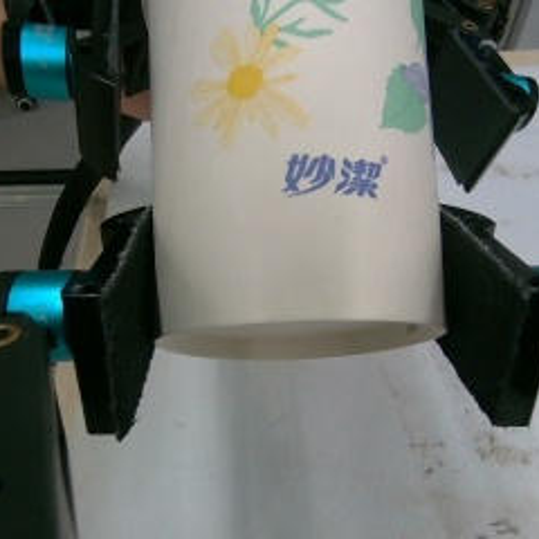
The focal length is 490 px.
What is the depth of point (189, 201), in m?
0.083
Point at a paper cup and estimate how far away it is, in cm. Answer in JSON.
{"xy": [295, 165], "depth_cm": 7.8}
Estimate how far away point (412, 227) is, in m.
0.082
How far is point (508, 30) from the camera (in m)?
1.790
